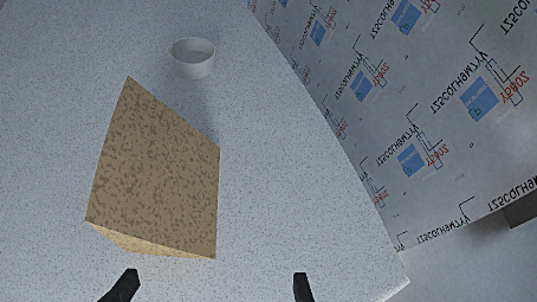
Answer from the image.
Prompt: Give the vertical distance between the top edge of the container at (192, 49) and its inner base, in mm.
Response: about 25 millimetres

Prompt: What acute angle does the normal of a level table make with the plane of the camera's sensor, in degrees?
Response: about 56 deg

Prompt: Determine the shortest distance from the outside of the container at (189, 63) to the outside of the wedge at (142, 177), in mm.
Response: about 115 millimetres

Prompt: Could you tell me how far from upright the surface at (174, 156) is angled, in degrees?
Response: about 40 deg

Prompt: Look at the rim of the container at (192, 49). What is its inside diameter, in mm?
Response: about 65 millimetres

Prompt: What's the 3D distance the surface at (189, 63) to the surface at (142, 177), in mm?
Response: about 209 millimetres

